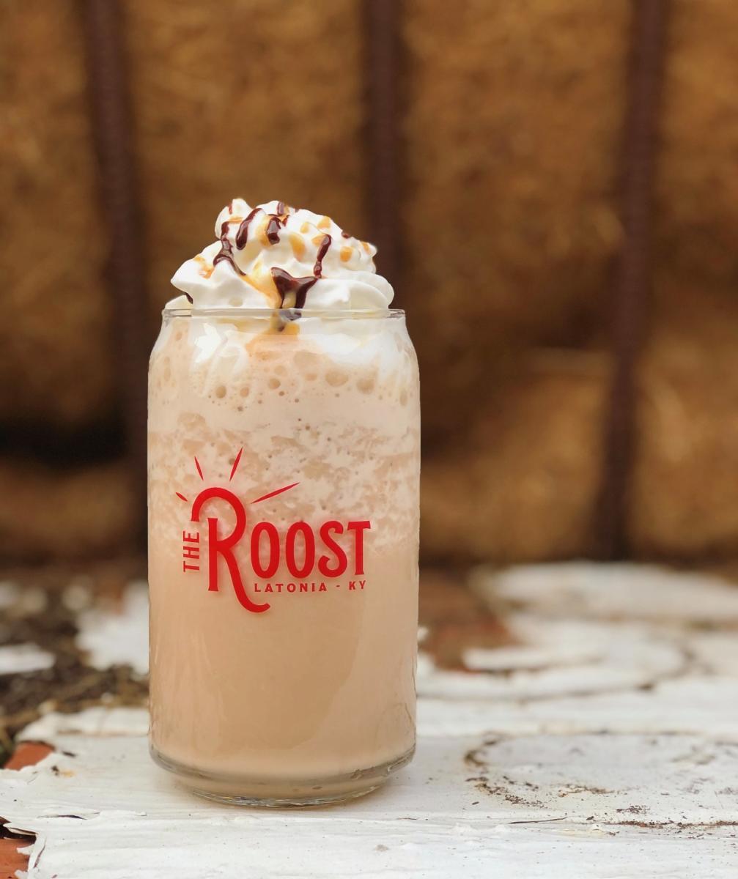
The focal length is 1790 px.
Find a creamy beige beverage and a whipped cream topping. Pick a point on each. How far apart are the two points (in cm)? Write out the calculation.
Creamy beige beverage: pixel (285, 516), depth ≈ 48.2 cm
Whipped cream topping: pixel (280, 264), depth ≈ 49.3 cm
Difference in the image plane ≈ 6.9 cm
Depth difference = 49.3 - 48.2 = 1.1 cm
Distance = √(difference in the image plane² + depth difference²) = √(6.9² + 1.1²) = 7.0 cm
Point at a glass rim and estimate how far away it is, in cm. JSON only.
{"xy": [285, 312], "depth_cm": 48.2}
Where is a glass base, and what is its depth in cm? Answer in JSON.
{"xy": [281, 787], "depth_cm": 49.2}
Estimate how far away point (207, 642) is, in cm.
49.3
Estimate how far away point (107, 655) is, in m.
0.643
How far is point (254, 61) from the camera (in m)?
0.684
